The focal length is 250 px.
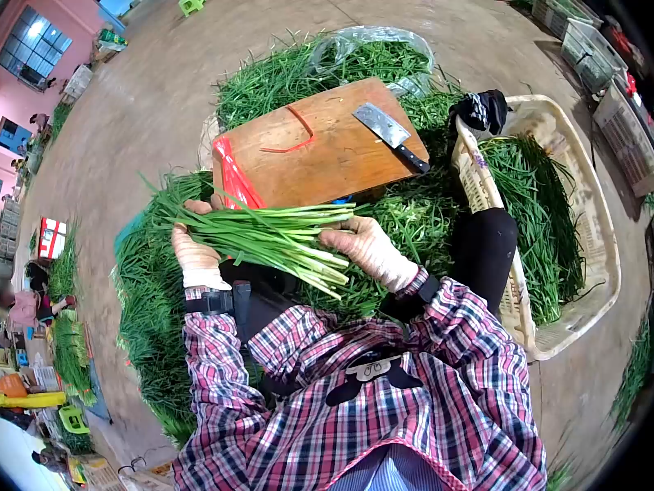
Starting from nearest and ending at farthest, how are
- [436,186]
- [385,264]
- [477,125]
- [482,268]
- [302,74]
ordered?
[385,264], [482,268], [477,125], [436,186], [302,74]

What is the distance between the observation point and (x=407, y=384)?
247 mm

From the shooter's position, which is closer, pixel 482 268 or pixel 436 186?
pixel 482 268

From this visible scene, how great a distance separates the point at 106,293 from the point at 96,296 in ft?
0.485

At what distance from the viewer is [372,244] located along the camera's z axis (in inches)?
12.99

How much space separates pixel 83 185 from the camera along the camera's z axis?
132.3 cm

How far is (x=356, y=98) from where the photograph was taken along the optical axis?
649mm

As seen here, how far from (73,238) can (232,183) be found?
1.862 metres

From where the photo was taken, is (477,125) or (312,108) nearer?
(477,125)

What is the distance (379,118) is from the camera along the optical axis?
613 millimetres

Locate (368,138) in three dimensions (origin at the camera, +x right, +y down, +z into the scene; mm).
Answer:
(114, -280, 619)

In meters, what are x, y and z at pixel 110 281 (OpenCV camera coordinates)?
(-1.289, 0.243, 1.085)

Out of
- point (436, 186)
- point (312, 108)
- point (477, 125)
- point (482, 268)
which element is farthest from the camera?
point (436, 186)

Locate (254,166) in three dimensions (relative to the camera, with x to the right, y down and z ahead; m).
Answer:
(-0.203, -0.221, 0.663)

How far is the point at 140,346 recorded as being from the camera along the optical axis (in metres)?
0.762

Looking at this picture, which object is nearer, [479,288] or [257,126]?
[479,288]

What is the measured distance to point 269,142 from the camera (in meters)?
0.676

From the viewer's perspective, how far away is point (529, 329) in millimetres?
401

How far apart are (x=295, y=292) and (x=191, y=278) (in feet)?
1.572

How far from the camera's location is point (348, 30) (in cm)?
72.8

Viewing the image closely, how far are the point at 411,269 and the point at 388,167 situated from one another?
13.70 inches

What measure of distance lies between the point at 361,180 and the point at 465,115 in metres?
0.325

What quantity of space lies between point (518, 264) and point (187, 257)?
0.627m
